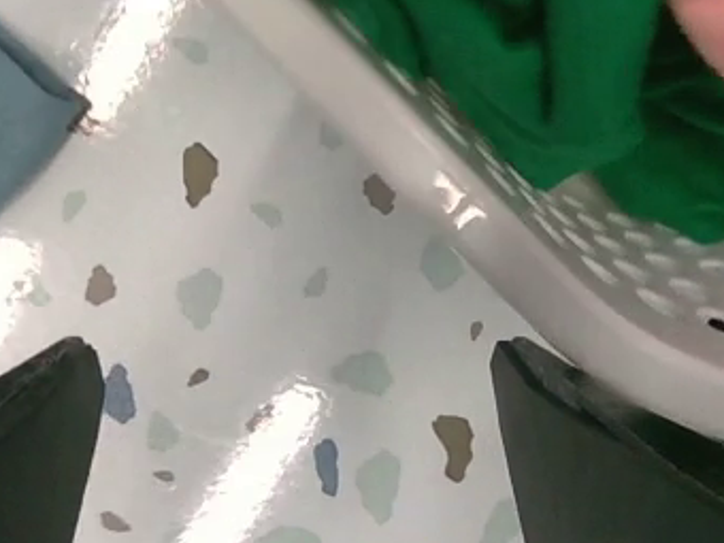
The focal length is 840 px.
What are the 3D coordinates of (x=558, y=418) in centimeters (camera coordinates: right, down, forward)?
(2.8, 2.1, 12.0)

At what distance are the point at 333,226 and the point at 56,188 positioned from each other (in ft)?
0.224

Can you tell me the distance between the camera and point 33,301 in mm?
206

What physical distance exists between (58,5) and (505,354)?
0.129 metres

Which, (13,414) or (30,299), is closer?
(13,414)

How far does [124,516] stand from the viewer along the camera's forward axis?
222 mm

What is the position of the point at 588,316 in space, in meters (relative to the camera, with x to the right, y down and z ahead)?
(0.029, 0.006, 0.110)

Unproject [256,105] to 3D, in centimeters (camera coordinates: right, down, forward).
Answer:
(-2.5, -3.9, 19.8)

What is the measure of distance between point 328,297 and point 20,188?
0.264 feet

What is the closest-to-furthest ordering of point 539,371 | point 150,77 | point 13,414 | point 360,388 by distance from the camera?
1. point 13,414
2. point 539,371
3. point 150,77
4. point 360,388

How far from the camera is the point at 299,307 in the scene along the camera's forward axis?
0.210 metres

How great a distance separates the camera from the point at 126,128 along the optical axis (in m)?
0.197

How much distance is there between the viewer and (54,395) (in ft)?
0.394

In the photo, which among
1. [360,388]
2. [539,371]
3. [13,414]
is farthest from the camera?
[360,388]

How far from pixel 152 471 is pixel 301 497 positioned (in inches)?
1.58

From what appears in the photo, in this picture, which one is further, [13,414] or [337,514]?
[337,514]

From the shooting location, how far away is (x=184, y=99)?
0.196 metres

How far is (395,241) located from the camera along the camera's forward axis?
0.681ft

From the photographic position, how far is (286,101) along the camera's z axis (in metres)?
0.198

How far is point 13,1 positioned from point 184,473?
0.125 metres

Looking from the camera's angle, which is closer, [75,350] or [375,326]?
[75,350]

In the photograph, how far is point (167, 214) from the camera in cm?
20.3

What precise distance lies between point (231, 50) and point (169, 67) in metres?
0.015
